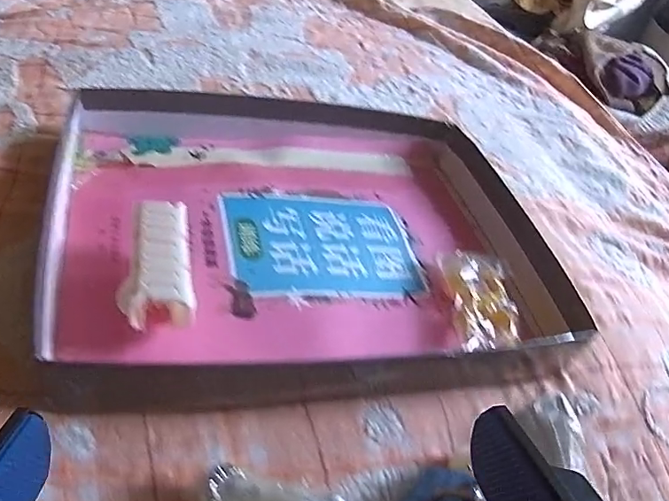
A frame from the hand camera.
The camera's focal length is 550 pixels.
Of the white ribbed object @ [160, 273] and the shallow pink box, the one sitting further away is the shallow pink box.
